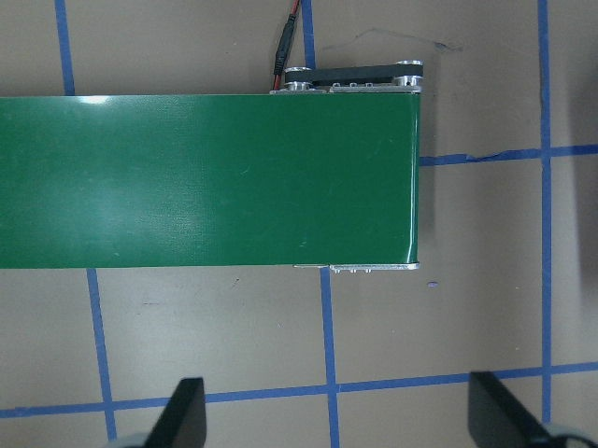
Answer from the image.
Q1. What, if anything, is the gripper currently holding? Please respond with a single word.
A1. Nothing

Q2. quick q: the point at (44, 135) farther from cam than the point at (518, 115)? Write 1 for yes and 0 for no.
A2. 0

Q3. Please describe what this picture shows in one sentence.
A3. The picture shows a green conveyor belt on a pale surface marked with a grid of blue lines, with two dark gripper fingers visible at the bottom edge.

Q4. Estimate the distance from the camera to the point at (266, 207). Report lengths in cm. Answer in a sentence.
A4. The z-distance from the camera to the point at (266, 207) is 37.9 cm.

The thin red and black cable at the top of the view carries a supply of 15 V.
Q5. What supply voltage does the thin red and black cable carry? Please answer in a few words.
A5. 15 V

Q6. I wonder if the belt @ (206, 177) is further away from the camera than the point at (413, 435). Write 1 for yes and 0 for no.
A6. 0

